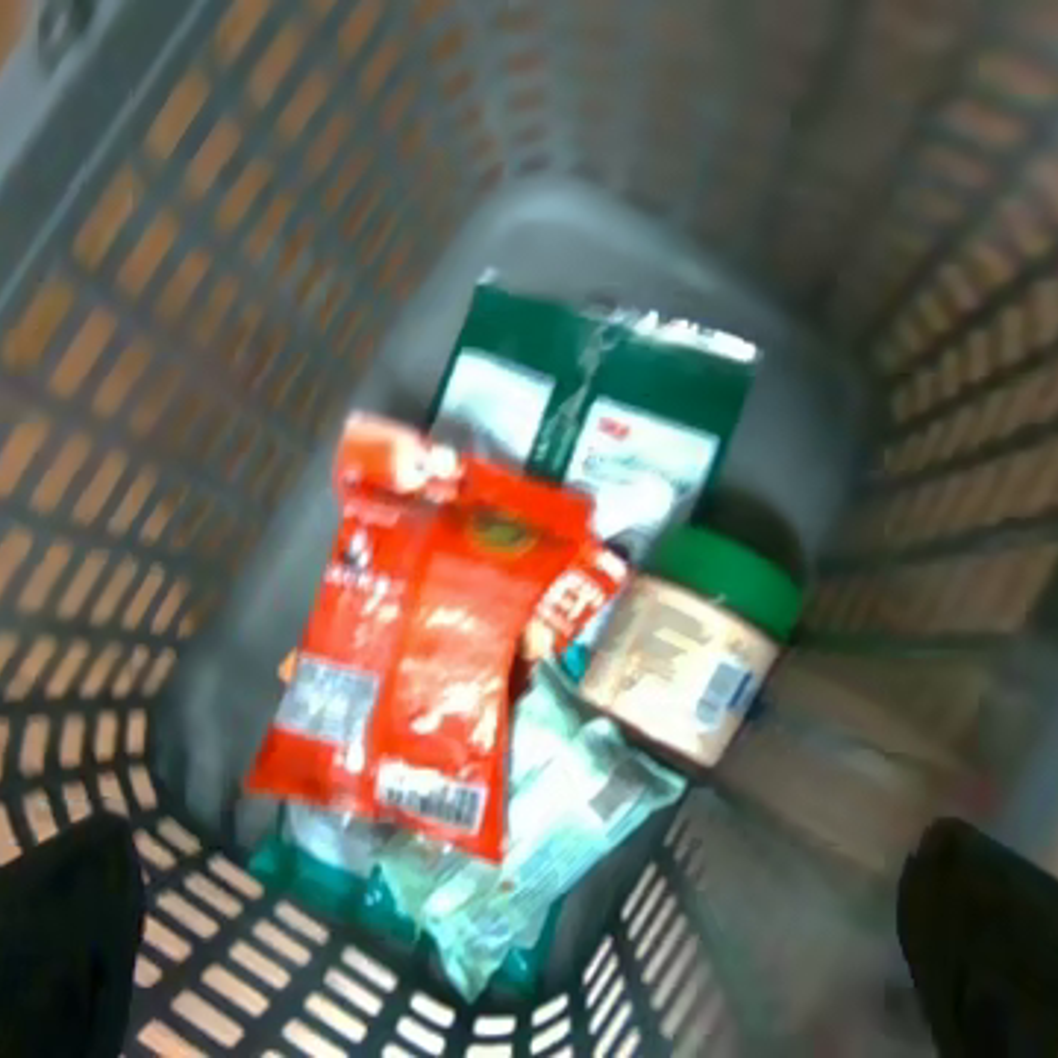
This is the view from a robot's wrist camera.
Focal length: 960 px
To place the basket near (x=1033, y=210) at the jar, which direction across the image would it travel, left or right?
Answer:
left
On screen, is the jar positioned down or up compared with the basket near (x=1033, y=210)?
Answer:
down
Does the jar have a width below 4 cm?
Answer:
No.
